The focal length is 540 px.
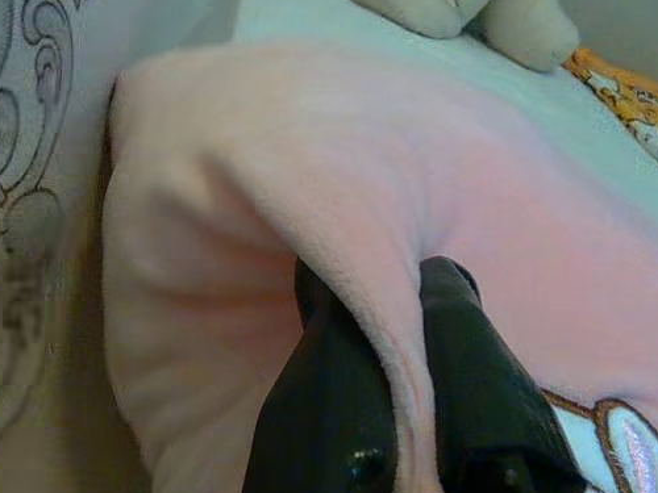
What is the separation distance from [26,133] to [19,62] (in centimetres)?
1.8

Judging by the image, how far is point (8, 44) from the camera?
127mm

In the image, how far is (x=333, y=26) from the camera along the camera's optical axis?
2.680 ft

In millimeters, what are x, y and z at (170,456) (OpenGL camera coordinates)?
(-37, -49, -126)

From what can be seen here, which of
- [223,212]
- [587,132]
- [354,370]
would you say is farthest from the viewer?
[587,132]

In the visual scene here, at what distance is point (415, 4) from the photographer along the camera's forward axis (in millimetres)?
920

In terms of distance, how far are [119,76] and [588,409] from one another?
184 mm

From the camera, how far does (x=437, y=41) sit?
0.952 m

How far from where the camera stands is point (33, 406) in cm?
16.3

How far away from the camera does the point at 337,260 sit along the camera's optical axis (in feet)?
0.225

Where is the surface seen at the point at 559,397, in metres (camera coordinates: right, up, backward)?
(0.046, -0.030, -0.106)

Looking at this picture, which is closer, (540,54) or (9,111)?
(9,111)

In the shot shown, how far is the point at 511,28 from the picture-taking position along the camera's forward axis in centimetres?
101.1

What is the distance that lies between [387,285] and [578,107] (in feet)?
3.487

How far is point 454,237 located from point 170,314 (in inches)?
2.78

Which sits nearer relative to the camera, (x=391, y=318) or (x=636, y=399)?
(x=391, y=318)

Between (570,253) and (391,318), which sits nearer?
(391,318)

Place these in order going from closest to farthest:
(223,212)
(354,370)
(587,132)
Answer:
(354,370) → (223,212) → (587,132)

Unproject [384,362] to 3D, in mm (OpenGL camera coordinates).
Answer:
(6, -13, -62)

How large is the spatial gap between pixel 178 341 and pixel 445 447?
0.285 feet

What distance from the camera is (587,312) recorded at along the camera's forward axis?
122 mm

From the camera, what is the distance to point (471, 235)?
0.422ft

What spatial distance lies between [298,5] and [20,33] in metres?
0.767
